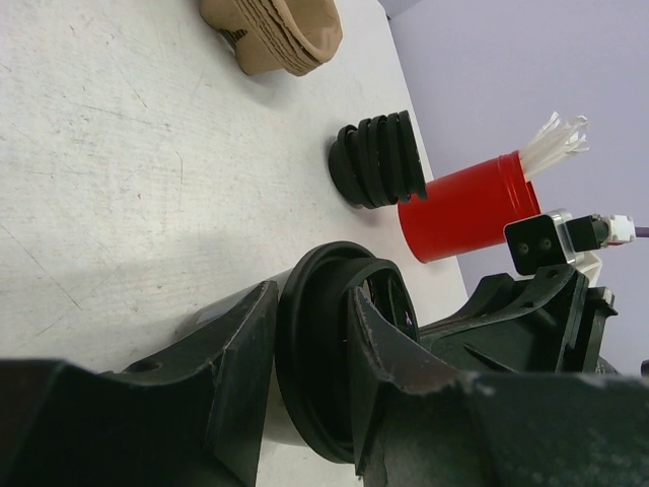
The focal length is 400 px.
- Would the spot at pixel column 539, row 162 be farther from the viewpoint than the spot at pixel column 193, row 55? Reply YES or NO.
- YES.
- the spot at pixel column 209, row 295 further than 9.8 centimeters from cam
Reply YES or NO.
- YES.
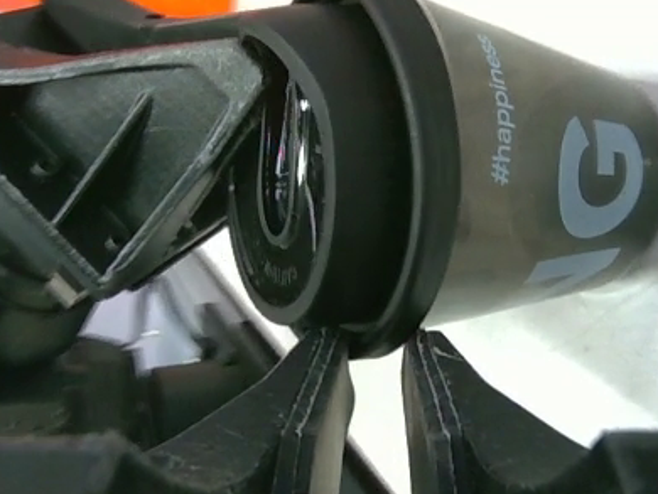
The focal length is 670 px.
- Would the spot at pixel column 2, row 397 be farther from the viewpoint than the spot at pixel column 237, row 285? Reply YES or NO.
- NO.
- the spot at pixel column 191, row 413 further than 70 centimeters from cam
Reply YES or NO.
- NO.
